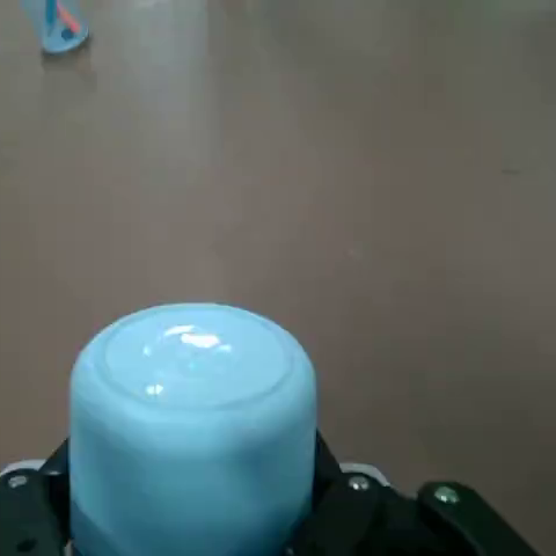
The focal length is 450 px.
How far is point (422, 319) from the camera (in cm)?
35.9
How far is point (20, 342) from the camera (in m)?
0.43
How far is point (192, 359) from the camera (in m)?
0.11
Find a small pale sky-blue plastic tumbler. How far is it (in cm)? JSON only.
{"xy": [194, 400], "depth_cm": 9.6}
